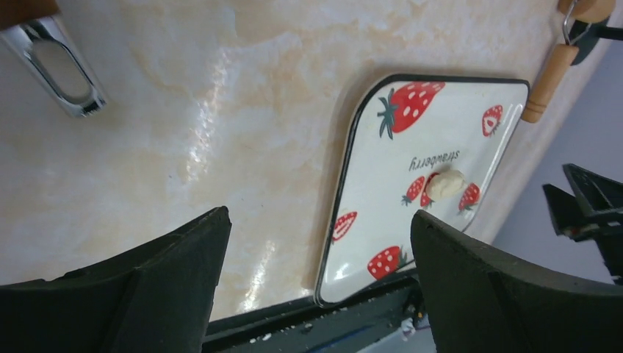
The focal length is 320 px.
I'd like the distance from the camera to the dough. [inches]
15.6

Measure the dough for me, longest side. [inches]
2.0

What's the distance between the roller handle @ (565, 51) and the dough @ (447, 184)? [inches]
10.7

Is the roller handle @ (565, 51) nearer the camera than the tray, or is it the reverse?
tray

